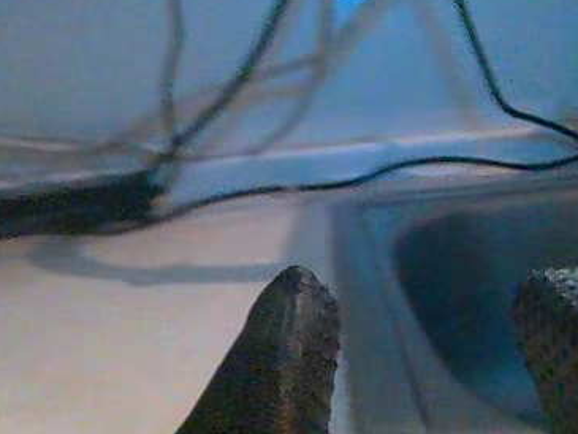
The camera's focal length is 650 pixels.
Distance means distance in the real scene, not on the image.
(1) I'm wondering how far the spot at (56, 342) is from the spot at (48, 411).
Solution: ~66 millimeters.
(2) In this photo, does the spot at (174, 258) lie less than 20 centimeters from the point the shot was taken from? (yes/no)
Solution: No.
